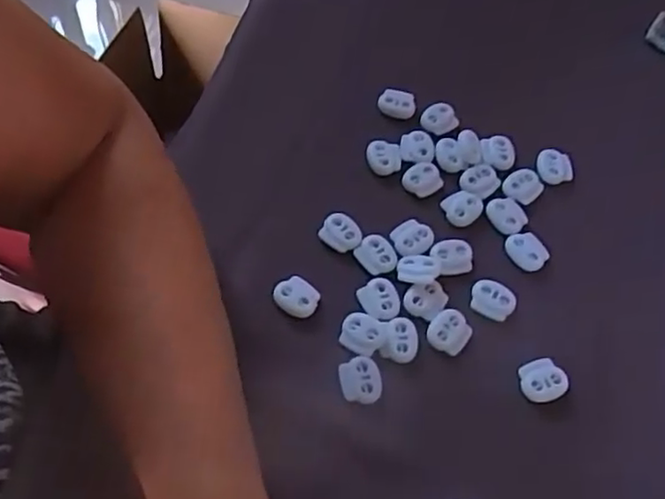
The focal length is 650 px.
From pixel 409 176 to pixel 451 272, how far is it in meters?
0.063

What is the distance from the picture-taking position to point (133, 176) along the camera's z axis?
27.7cm

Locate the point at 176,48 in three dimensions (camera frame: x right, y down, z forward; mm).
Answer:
(-189, -243, 780)

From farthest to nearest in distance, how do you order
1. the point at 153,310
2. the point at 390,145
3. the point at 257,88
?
the point at 257,88, the point at 390,145, the point at 153,310

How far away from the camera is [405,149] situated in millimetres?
382

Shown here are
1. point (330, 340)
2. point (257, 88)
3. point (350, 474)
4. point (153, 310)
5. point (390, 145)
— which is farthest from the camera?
point (257, 88)

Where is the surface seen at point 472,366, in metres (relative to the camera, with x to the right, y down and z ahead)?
(0.068, 0.057, 0.320)

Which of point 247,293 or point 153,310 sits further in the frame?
point 247,293

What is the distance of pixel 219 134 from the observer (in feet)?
1.684

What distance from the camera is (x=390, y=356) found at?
1.036 feet

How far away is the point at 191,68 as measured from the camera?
79.2 cm

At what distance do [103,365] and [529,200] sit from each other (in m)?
0.245

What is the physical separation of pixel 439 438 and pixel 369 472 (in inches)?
1.42

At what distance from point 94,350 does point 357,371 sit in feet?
0.398

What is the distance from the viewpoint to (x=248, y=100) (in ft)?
1.668

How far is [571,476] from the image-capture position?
0.979 feet

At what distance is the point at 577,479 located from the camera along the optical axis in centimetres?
29.8

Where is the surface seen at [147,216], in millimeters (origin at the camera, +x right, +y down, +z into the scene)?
(-79, -14, 276)

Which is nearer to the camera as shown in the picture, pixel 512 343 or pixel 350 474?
pixel 350 474

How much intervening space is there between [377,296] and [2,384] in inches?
8.19

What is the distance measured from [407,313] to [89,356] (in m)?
0.155

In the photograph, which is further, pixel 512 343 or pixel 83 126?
pixel 512 343

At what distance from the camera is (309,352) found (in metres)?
0.314
